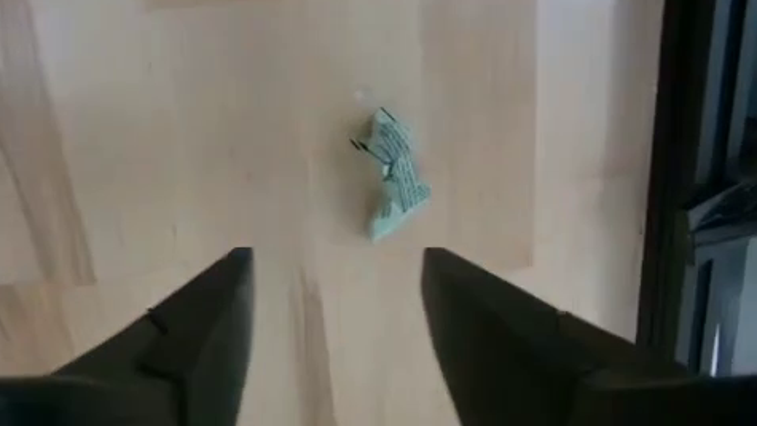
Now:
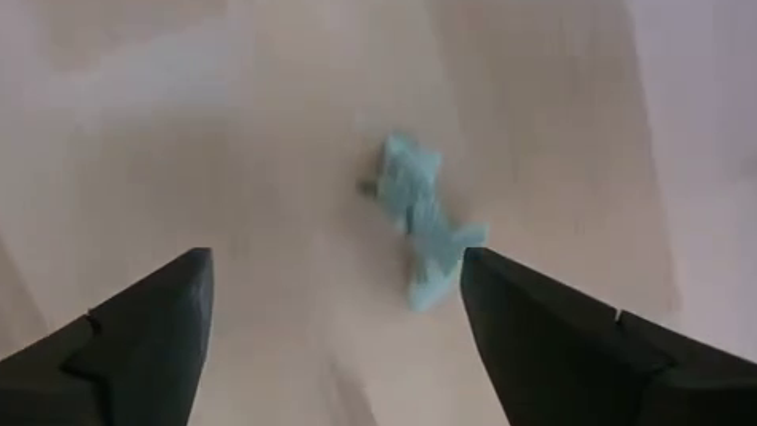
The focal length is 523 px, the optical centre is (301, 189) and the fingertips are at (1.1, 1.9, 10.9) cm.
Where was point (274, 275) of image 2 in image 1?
[273, 199]
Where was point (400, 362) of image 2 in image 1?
[351, 281]
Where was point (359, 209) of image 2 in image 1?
[348, 158]
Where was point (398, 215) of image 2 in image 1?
[382, 165]
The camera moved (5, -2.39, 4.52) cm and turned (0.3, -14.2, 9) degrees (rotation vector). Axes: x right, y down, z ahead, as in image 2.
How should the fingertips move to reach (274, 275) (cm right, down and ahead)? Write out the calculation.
Same point in image 1: (273, 199)
Lens distortion: small
Without the rotation = (273, 199) rotated by (-0.3, 14.2, -9) degrees = (406, 196)
Parallax in x = 406 - 274 = 132 px
Pixels from centre = 406 - 301 = 105 px
Depth = (focal length · move right - pixels from centre · move ahead) / parallax = (523 · 5 - 105 · 4.52) / 132 = (2615 - 474.6) / 132 = 2140.4 / 132 = 16.2 cm
Right of the camera = (x - centre x) · depth / focal length = (274 - 301) · 16.2 / 523 = -0.8 cm
Down from the camera = (y - centre y) · depth / focal length = (275 - 189) · 16.2 / 523 = 2.7 cm
From the fingertips = (right, down, depth) - fingertips = (-0.8, 2.7, 16.2) - (1.1, 1.9, 10.9) = (-1.9, 0.8, 5.3) cm
If I closed now, would that point be between the fingertips? no
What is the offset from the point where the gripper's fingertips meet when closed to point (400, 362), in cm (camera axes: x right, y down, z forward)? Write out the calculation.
Same point in image 1: (351, 281)
Lens distortion: small
Without the rotation = (351, 281) rotated by (-0.3, 14.2, -9) degrees = (503, 269)
Parallax in x = 503 - 400 = 103 px
Pixels from centre = 503 - 301 = 202 px
Depth = (focal length · move right - pixels from centre · move ahead) / parallax = (523 · 5 - 202 · 4.52) / 103 = (2615 - 913.04) / 103 = 1701.96 / 103 = 16.5 cm
Right of the camera = (x - centre x) · depth / focal length = (400 - 301) · 16.5 / 523 = 3.1 cm
Down from the camera = (y - centre y) · depth / focal length = (362 - 189) · 16.5 / 523 = 5.5 cm
From the fingertips = (right, down, depth) - fingertips = (3.1, 5.5, 16.5) - (1.1, 1.9, 10.9) = (2.0, 3.6, 5.6) cm
If I closed now, would that point be between the fingertips? no
